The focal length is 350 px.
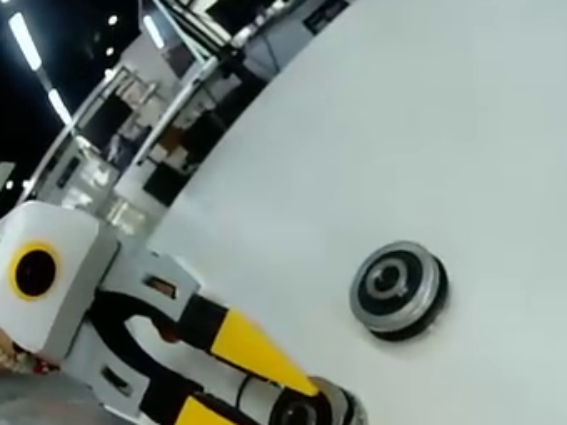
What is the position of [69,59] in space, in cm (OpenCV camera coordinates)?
(-285.4, -215.0, 376.4)

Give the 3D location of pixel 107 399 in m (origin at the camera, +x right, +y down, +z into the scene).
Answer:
(-0.086, 0.083, 0.135)

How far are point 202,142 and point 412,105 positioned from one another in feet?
11.885

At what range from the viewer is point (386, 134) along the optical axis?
25.2 cm

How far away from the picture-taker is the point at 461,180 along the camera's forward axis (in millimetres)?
171

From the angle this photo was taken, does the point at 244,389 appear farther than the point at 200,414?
Yes

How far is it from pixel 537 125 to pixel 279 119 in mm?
351

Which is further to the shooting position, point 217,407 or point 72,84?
point 72,84

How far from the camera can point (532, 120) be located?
15.8 centimetres

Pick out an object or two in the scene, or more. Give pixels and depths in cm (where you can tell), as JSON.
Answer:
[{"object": "dark rubber ring", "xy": [399, 290]}, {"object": "small metal wheel", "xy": [307, 415], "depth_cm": 12.1}]

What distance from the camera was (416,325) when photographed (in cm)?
12.8

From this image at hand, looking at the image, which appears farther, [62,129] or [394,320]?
[62,129]

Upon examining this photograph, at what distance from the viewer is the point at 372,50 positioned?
40.5cm

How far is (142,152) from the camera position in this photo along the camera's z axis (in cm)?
65.9

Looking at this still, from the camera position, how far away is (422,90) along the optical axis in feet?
0.847

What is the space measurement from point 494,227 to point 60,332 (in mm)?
210

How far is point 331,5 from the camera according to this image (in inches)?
75.01

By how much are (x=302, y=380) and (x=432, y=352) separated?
0.054 meters
